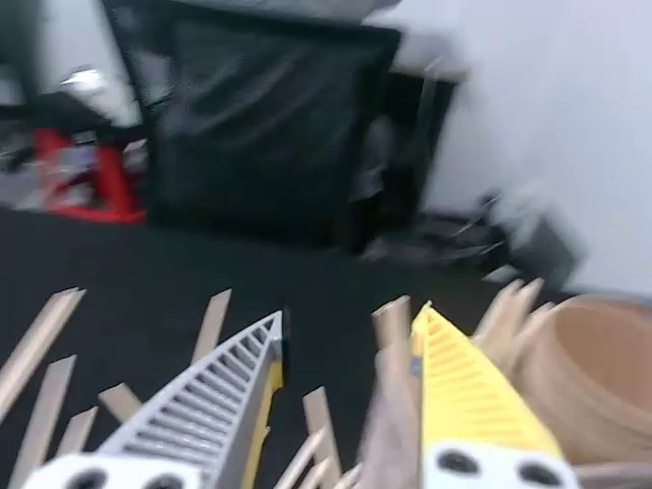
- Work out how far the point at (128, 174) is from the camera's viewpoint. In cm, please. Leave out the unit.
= 135.3
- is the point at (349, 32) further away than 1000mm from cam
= No.
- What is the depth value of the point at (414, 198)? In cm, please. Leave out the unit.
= 169.6
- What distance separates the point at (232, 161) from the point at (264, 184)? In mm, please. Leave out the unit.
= 73
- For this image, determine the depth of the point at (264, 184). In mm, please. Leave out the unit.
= 869
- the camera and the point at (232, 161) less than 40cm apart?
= No.
